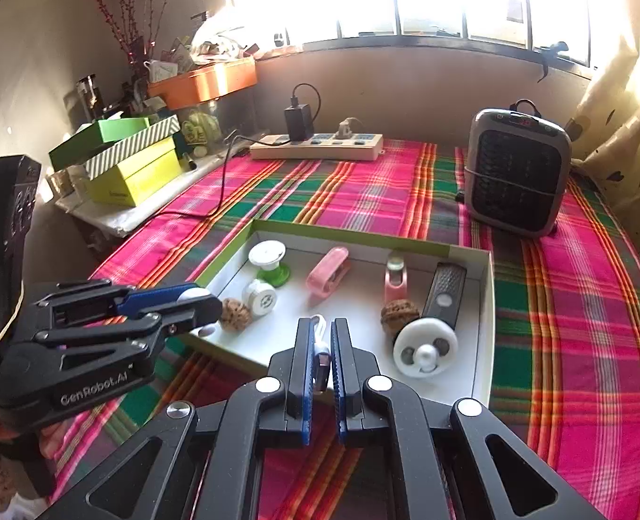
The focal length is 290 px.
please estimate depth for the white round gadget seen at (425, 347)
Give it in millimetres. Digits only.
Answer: 176
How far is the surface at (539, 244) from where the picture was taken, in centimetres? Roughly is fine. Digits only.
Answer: 26
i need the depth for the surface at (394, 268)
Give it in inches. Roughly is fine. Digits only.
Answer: 9
